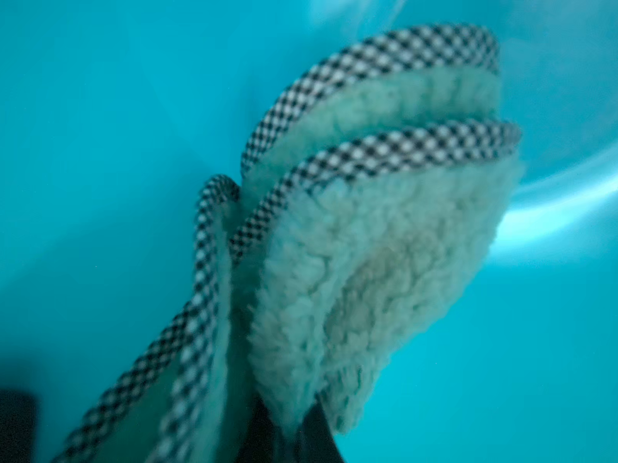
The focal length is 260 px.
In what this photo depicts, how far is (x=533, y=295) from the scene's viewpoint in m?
0.106

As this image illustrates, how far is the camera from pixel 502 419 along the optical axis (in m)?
0.110

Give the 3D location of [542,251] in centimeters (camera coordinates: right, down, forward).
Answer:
(8.8, 0.7, 10.5)

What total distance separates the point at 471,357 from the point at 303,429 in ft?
0.275

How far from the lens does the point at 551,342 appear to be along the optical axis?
106 mm

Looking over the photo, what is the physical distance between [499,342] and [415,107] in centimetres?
9.9

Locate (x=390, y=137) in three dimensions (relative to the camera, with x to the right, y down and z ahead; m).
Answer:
(0.016, -0.018, 0.054)

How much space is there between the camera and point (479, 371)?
112 mm

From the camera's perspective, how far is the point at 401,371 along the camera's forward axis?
0.116m

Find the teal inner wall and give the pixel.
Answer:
(91,160)

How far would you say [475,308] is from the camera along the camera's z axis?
0.364 ft

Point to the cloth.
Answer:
(372, 261)

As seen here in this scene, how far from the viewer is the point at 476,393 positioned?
112mm

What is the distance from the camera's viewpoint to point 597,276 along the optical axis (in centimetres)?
10.0

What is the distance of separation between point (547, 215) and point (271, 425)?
118 mm
